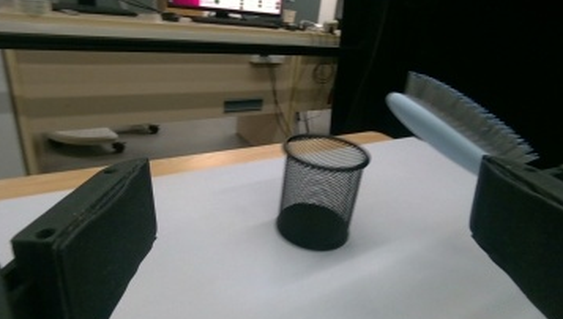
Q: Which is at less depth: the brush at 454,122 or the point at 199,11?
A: The brush at 454,122.
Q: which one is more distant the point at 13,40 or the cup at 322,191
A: The point at 13,40.
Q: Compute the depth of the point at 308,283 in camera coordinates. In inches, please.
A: 12.3 inches.
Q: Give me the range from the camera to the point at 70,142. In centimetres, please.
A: 177.1 centimetres.
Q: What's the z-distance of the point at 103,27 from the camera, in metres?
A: 1.177 metres.
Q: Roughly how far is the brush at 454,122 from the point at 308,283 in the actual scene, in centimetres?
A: 18.4 centimetres.
